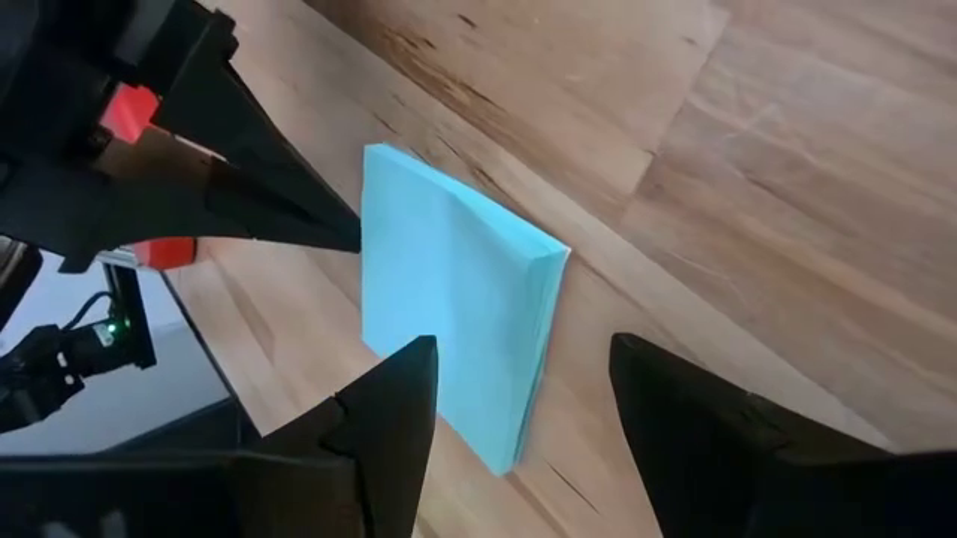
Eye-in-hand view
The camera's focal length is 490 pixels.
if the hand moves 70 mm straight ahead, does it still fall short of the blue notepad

No.

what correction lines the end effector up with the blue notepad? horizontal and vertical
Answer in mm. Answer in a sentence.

For a straight-on approach to the blue notepad, shift the end effector 17 mm to the left and 9 mm up.

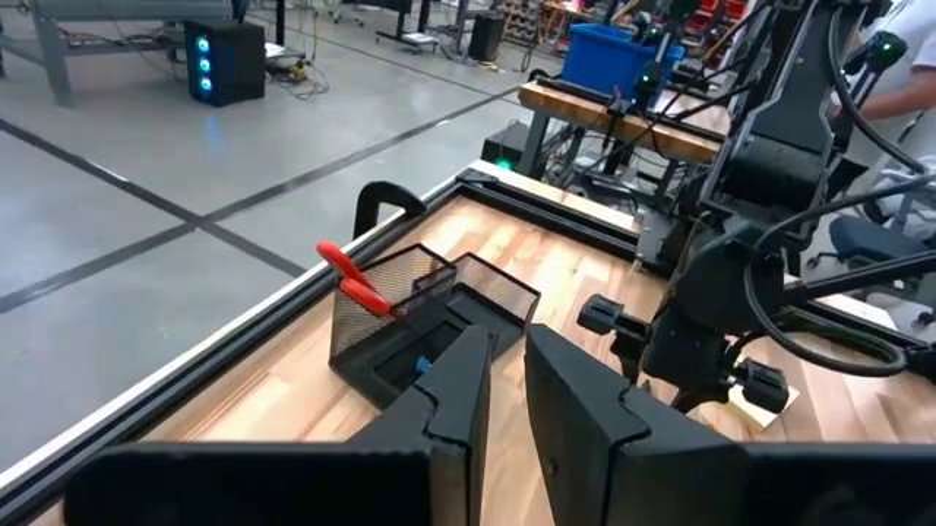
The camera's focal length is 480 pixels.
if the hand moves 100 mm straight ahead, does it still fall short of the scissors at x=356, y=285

Yes.

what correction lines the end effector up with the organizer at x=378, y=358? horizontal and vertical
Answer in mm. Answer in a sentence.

For a straight-on approach to the organizer at x=378, y=358, shift the end effector 99 mm to the left and 178 mm down.

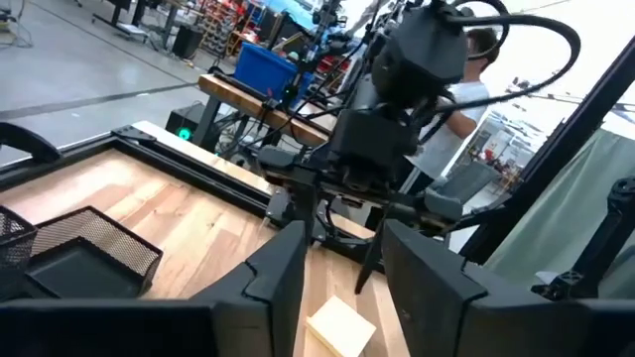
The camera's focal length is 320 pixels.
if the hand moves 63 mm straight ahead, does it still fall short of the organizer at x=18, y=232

Yes.

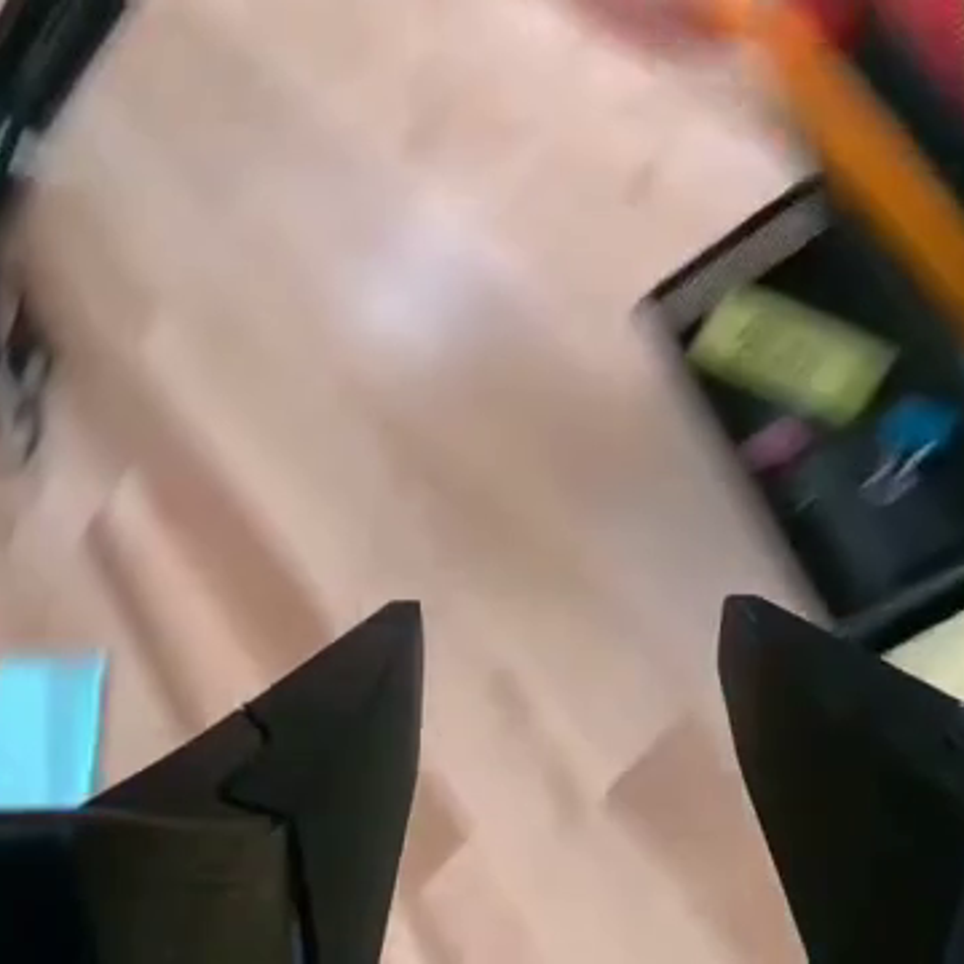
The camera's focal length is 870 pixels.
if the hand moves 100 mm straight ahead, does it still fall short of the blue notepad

Yes.

